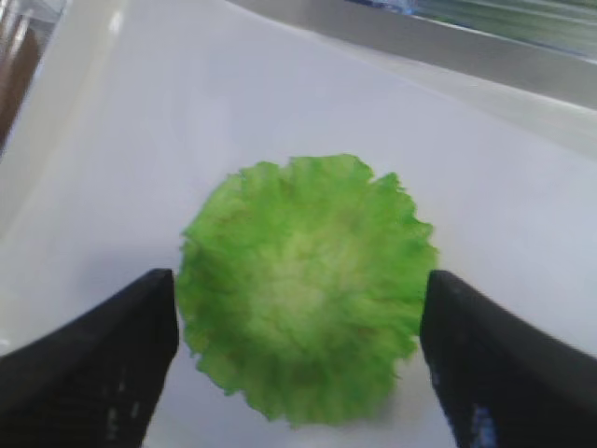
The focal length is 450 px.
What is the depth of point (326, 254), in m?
0.198
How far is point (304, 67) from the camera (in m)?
0.233
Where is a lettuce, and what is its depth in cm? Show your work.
Position in the image: (310, 256)
Edge pixels: (270, 419), (331, 155)
Apparent size = sqrt((331 - 270)^2 + (419 - 155)^2) = 271 px
Real size ≈ 11.6 cm
Distance from the camera = focal length * real size / apparent size = 450 * 11.6 / 271 = 19.3 cm
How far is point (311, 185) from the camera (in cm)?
20.2
